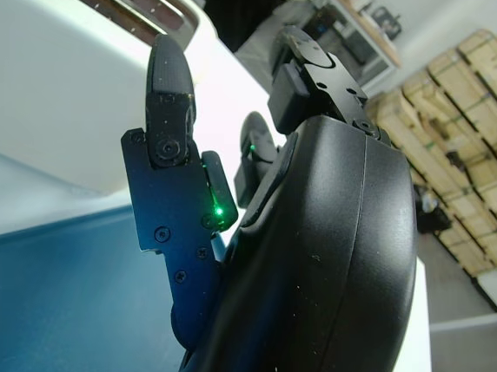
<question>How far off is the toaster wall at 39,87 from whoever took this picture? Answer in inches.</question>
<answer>5.9 in.</answer>
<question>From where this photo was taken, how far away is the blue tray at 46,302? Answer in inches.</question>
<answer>Roughly 7.0 in.</answer>
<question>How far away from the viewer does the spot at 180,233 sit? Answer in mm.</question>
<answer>Close to 74 mm.</answer>
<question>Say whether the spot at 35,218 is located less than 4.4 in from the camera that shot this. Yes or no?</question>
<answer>No</answer>
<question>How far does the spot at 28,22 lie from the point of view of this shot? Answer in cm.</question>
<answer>Close to 12.2 cm.</answer>
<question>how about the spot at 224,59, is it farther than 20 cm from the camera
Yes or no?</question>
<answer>Yes</answer>
